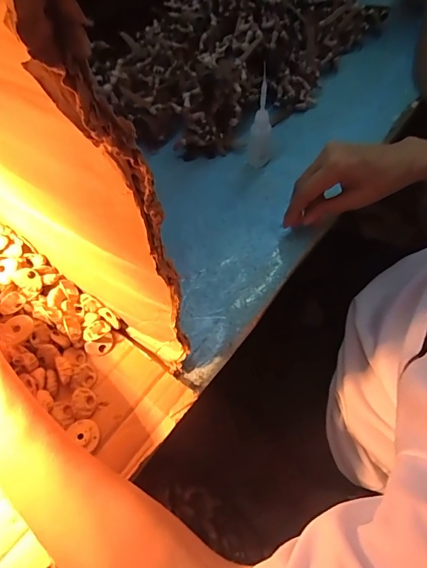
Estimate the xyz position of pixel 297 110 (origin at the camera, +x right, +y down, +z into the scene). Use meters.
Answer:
(0.117, -0.242, 0.541)

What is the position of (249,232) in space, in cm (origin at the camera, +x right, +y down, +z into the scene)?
(3.9, -5.6, 42.7)

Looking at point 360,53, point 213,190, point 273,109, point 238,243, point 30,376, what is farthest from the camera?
point 360,53

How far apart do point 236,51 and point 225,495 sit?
1.822 feet

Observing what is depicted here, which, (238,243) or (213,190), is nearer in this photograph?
(238,243)

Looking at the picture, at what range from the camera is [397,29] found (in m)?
0.635

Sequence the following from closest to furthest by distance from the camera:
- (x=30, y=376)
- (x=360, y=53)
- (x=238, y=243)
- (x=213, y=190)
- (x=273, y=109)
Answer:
(x=30, y=376)
(x=238, y=243)
(x=213, y=190)
(x=273, y=109)
(x=360, y=53)

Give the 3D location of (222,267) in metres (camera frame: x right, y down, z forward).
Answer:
(0.009, -0.017, 0.400)

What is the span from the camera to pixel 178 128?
1.656 feet

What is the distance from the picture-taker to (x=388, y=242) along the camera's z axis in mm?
660

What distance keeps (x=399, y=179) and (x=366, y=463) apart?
0.296 metres

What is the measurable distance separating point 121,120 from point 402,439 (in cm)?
23.0

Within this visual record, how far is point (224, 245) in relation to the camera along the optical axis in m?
0.416

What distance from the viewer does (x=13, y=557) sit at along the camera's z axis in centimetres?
26.6

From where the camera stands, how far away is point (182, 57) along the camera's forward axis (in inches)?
19.31

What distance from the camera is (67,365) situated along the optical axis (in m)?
0.324

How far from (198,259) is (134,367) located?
13.0cm

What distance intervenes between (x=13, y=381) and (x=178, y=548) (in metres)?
0.139

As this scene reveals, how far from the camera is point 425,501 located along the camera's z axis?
170 millimetres

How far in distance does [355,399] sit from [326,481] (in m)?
0.161

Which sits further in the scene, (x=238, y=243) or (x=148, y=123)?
(x=148, y=123)

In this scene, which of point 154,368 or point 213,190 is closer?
point 154,368

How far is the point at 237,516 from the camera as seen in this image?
499 mm
